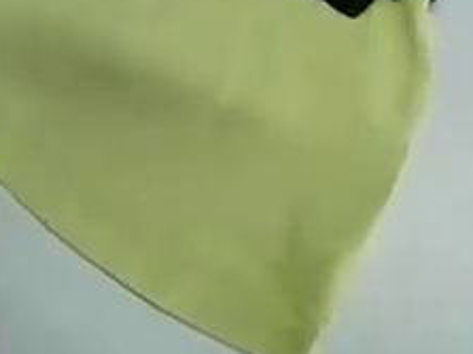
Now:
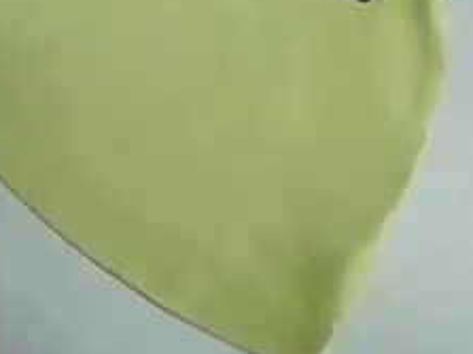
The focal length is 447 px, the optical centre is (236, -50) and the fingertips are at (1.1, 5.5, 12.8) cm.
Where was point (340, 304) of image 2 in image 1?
[326, 310]
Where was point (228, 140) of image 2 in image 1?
[218, 148]
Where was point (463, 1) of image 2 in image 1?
[449, 15]
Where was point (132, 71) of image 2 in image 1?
[126, 80]
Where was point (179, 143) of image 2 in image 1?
[171, 149]
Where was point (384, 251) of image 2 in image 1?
[371, 257]
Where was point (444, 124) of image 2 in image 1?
[429, 134]
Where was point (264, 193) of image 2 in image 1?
[253, 199]
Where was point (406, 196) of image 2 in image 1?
[390, 203]
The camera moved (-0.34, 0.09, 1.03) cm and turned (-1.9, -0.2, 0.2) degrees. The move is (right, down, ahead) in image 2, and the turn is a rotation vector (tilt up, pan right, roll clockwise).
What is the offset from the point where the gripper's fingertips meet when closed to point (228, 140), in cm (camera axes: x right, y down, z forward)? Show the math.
In image 1: (218, 148)
Lens distortion: too large to triangulate
Estimated depth ≈ 20.5 cm
Right of the camera ≈ -0.4 cm
Down from the camera ≈ 9.4 cm
From the fingertips = (right, down, depth) - fingertips = (-0.4, 9.4, 20.5) - (1.1, 5.5, 12.8) = (-1.5, 3.9, 7.7) cm
Between the fingers? no
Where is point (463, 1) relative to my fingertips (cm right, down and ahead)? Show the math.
In image 1: (449, 15)
Lens distortion: too large to triangulate
Estimated depth ≈ 25.7 cm
Right of the camera ≈ 14.4 cm
Down from the camera ≈ 3.2 cm
From the fingertips = (right, down, depth) - fingertips = (14.4, 3.2, 25.7) - (1.1, 5.5, 12.8) = (13.3, -2.3, 12.9) cm
Between the fingers? no
